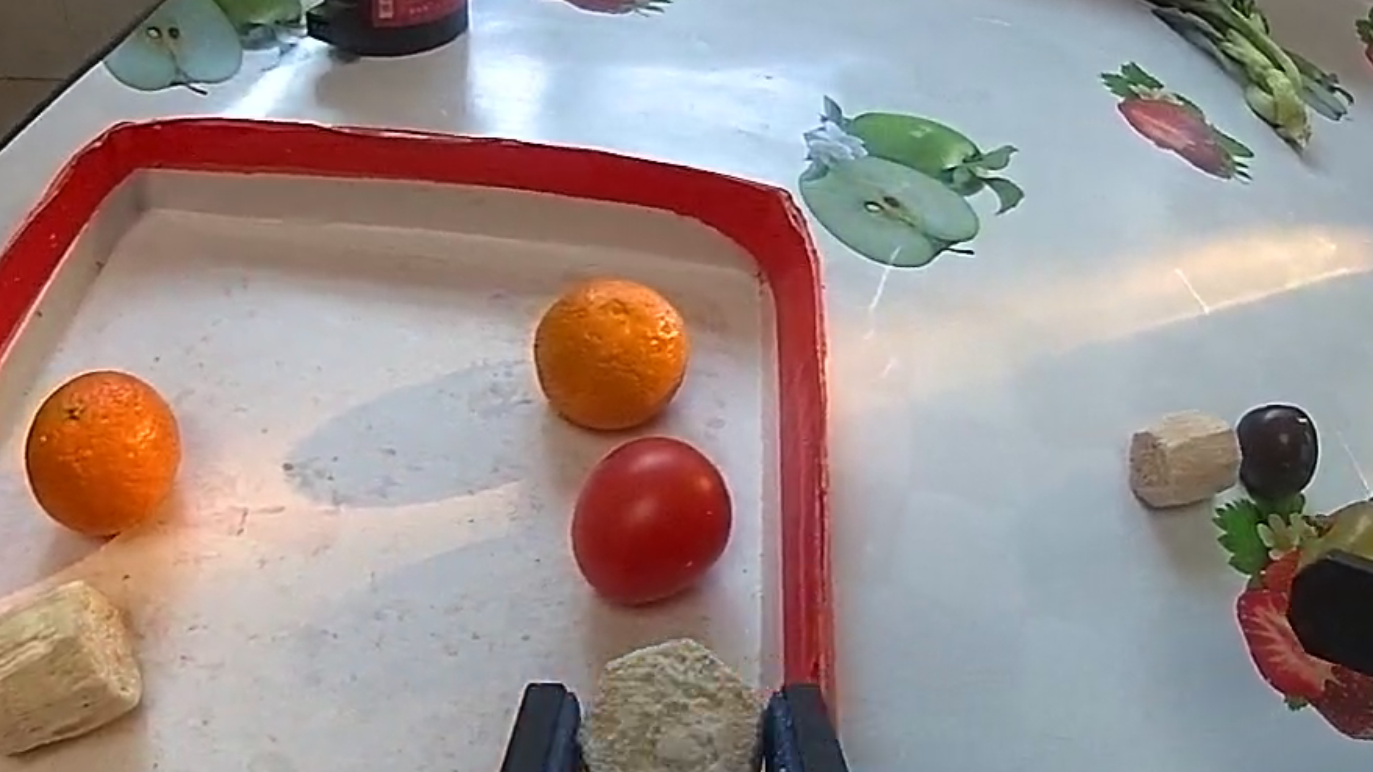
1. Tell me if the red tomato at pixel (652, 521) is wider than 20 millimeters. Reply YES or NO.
YES
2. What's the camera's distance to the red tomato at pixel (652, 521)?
The depth is 185 millimeters.
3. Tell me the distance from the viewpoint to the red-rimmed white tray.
Depth: 194 millimeters.
